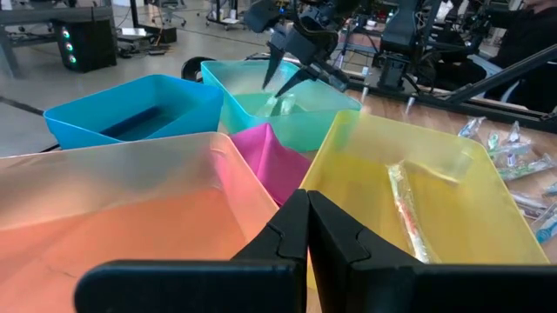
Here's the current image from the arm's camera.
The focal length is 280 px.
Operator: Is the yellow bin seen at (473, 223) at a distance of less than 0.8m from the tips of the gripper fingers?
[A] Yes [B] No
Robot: A
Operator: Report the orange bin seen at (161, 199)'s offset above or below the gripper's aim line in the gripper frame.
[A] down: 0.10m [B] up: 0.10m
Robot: A
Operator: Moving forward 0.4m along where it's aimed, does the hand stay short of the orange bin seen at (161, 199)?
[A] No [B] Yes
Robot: A
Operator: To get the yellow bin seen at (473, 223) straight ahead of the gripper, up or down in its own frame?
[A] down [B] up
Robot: A
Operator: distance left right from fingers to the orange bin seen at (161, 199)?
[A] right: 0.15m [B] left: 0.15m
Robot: B
